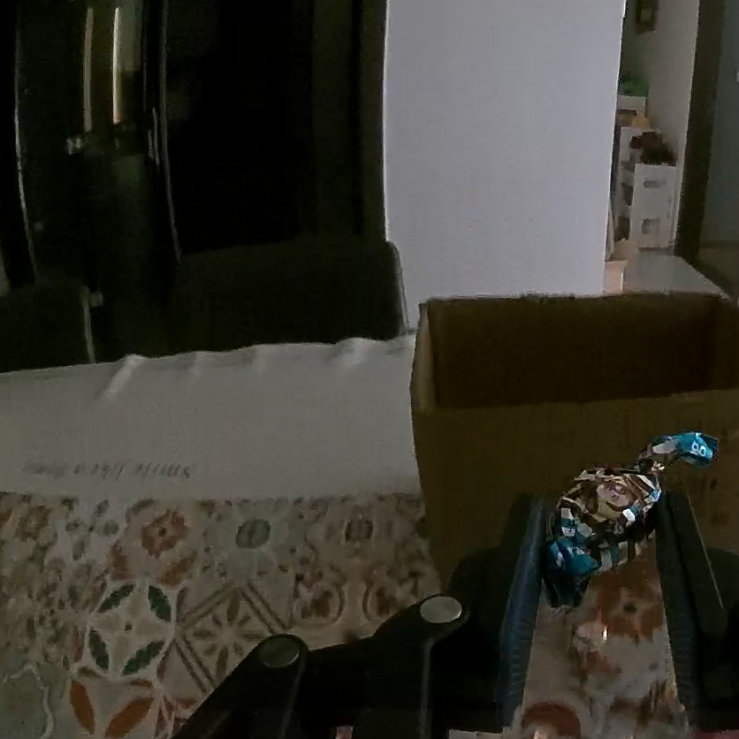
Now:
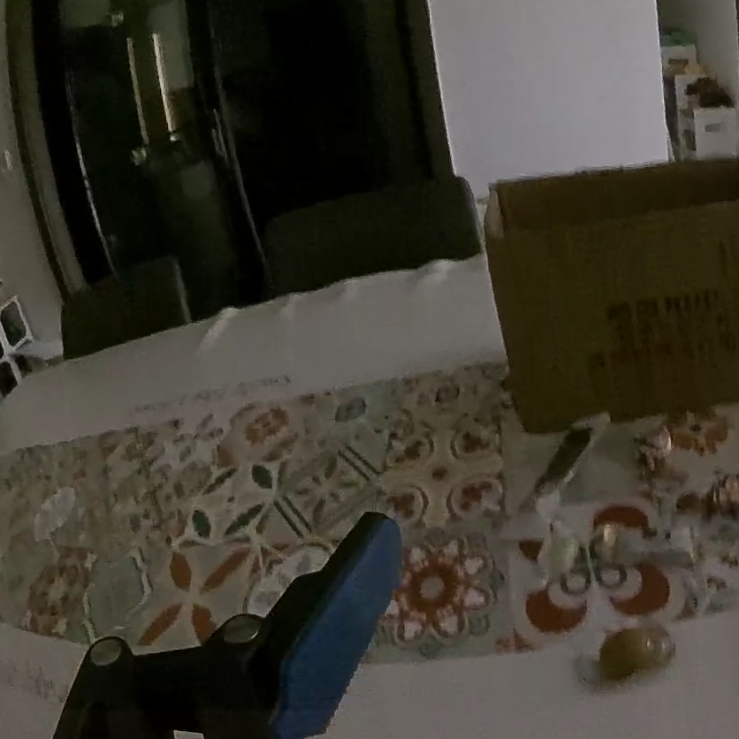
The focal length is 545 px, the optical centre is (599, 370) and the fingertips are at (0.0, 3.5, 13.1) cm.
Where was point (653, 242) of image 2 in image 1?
[611, 430]
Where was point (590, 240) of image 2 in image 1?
[539, 424]
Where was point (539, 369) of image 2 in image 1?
[463, 527]
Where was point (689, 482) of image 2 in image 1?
[623, 677]
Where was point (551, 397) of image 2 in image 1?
[471, 554]
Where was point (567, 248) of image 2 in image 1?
[512, 430]
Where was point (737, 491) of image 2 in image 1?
[676, 702]
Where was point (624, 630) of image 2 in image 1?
out of view
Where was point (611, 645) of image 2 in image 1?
out of view
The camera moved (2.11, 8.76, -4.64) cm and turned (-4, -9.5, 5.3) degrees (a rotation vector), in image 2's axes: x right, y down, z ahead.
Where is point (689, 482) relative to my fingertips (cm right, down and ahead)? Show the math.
Same point in image 1: (623, 677)
Lens distortion: too large to triangulate
Estimated depth ≈ 33.7 cm
Right of the camera ≈ 5.7 cm
Down from the camera ≈ 7.1 cm
Offset = (right, down, depth) - fingertips = (5.7, 7.1, 33.7) - (0.0, 3.5, 13.1) = (5.7, 3.6, 20.6) cm
Is that point where the fingertips would close? no
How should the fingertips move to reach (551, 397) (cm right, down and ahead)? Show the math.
Same point in image 1: (471, 554)
Lens distortion: too large to triangulate
Estimated depth ≈ 37.4 cm
Right of the camera = (x - centre x) × depth / focal length = (551 - 599) × 37.4 / 545 = -3.3 cm
Down from the camera = (y - centre y) × depth / focal length = (397 - 370) × 37.4 / 545 = 1.9 cm
Offset = (right, down, depth) - fingertips = (-3.3, 1.9, 37.4) - (0.0, 3.5, 13.1) = (-3.3, -1.6, 24.3) cm
Is that point where the fingertips would close? no
